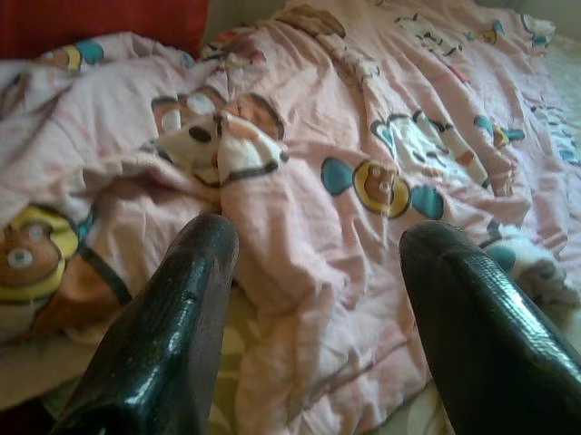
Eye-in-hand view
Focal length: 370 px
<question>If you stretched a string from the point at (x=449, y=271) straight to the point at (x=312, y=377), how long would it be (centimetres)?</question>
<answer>23.9</answer>
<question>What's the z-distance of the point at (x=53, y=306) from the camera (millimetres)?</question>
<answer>269</answer>
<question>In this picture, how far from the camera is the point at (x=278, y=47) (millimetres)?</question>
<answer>694</answer>
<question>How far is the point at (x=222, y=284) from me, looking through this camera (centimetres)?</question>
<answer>8.3</answer>
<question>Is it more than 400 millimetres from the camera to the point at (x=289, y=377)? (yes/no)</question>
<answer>No.</answer>
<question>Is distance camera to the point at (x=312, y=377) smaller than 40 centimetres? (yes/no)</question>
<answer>Yes.</answer>
